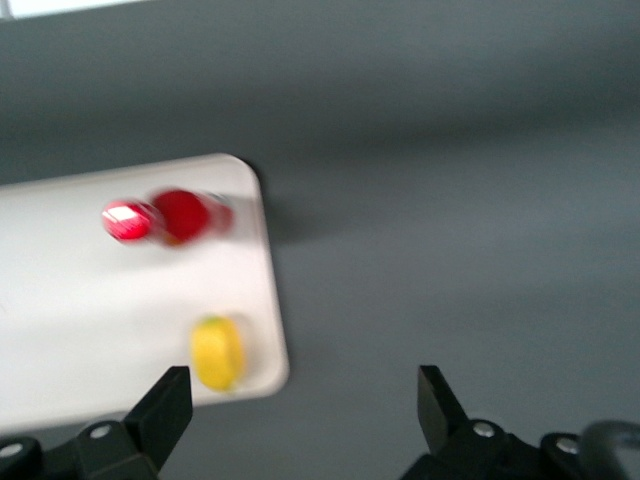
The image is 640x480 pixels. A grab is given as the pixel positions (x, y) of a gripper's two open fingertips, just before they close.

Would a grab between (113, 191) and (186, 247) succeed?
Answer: Yes

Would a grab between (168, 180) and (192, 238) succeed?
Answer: No

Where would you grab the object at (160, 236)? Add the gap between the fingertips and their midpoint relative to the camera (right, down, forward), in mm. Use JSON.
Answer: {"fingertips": [[160, 187], [162, 256]], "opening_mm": 49, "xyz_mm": [-115, -13, 271]}

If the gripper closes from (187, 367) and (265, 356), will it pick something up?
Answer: Yes

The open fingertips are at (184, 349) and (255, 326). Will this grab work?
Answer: Yes

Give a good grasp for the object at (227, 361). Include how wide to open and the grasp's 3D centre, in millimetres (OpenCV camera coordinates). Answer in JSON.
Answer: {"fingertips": [[188, 339], [254, 363]], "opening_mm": 75, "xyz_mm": [-109, 118, 409]}

